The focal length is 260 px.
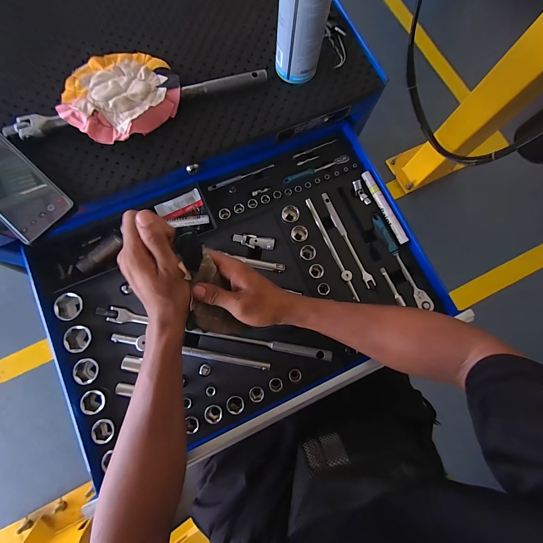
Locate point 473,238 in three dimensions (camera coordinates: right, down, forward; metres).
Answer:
(1.184, -0.191, 1.535)

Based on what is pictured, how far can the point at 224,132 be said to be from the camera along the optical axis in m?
0.382

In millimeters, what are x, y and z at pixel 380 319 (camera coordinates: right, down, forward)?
(139, 61, 333)

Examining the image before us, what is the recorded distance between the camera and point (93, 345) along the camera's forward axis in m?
0.386

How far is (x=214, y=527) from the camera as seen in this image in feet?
1.296

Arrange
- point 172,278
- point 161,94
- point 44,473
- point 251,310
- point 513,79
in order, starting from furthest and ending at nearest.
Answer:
point 44,473, point 513,79, point 161,94, point 251,310, point 172,278

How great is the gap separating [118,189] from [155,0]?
344mm

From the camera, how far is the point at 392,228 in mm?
445

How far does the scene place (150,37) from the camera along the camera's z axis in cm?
41.3

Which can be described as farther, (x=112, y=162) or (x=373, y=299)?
(x=373, y=299)

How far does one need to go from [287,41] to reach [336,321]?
14.84 inches

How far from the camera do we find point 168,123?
0.380m

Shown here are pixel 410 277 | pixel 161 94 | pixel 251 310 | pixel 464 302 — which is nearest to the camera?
pixel 251 310

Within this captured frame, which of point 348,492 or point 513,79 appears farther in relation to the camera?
point 513,79

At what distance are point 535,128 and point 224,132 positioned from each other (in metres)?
0.955

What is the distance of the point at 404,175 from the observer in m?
1.338

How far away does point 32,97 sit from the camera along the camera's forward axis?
381mm

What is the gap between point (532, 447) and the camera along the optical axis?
0.214m

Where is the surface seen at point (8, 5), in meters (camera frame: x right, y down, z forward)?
(-0.407, -0.412, 0.404)

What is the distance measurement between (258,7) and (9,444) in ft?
5.501

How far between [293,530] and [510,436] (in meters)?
0.293

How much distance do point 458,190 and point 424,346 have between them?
5.063 feet
